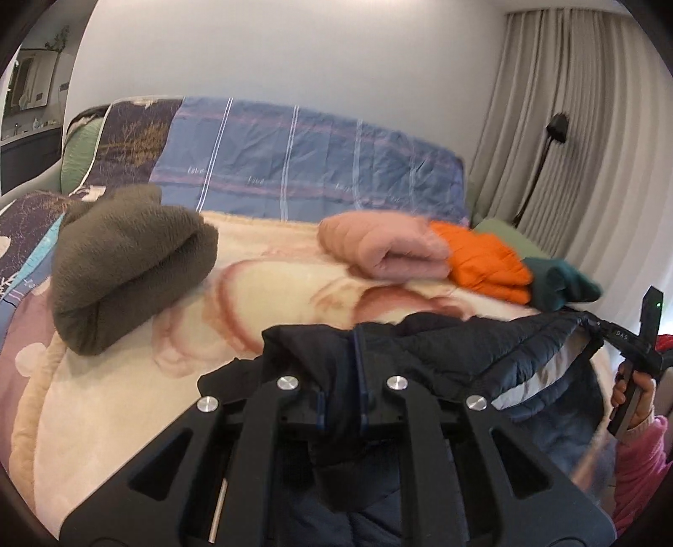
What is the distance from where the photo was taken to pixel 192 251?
0.310 m

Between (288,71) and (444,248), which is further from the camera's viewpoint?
(288,71)

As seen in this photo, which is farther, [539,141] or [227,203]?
[539,141]

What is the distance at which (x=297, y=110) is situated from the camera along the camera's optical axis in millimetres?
1027

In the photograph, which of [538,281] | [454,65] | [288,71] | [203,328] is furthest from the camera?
[454,65]

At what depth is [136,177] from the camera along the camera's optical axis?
0.763 metres

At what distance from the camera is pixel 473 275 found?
0.516m

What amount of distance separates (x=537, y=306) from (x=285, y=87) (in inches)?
53.77

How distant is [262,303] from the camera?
34.1cm

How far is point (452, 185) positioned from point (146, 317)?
4.757 ft

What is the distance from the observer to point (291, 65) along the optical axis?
99.6 centimetres

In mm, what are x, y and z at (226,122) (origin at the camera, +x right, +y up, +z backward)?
(-472, 619, -913)

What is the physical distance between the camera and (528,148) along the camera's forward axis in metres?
1.123

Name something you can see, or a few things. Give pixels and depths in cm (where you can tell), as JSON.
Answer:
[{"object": "pink garment", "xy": [386, 248], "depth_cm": 47.3}, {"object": "dark navy puffer jacket", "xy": [483, 349]}, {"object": "olive fleece", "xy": [126, 261], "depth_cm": 22.4}, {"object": "blue striped quilt", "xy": [316, 164], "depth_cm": 105.4}]

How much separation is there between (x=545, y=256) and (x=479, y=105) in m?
1.136

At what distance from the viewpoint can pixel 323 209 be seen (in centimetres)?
102.6

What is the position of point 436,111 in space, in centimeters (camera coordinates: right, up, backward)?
(61.9, 96.0, -130.6)

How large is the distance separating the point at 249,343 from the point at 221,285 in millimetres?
116
